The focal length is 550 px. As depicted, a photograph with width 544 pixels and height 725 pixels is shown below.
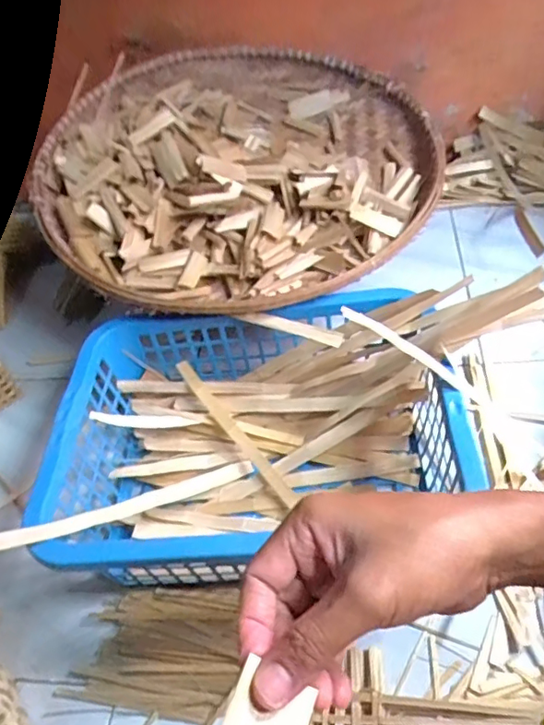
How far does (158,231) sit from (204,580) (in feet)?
1.422

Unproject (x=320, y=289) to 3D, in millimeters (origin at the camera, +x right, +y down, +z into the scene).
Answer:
(55, -84, 627)

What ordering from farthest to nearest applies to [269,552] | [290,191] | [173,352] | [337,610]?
1. [290,191]
2. [173,352]
3. [269,552]
4. [337,610]

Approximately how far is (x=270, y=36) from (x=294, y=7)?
14.9 cm

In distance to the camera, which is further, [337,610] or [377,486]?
[377,486]

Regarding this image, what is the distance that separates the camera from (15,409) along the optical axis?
79.7cm

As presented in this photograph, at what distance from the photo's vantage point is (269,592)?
27.0 centimetres

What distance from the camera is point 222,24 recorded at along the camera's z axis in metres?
1.340

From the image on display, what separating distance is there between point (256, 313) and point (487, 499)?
392 mm

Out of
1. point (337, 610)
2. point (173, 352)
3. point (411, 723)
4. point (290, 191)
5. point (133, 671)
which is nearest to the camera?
point (337, 610)

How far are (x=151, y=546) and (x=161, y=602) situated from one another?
0.444 ft

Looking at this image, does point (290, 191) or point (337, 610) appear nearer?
point (337, 610)

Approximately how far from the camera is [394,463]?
24.69 inches

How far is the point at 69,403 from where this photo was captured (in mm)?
592

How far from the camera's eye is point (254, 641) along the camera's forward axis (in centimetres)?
25.5

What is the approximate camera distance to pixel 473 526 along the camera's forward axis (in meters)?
0.255

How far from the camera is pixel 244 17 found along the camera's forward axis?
1.270 meters

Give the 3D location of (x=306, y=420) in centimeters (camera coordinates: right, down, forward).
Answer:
(4.2, 7.0, 66.9)

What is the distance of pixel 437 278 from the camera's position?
92.1 cm

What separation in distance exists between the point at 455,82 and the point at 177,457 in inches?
33.77

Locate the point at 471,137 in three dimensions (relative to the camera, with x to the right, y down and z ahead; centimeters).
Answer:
(36.0, -40.5, 99.3)

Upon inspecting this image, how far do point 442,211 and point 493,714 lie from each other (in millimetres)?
758

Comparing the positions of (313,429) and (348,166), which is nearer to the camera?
(313,429)
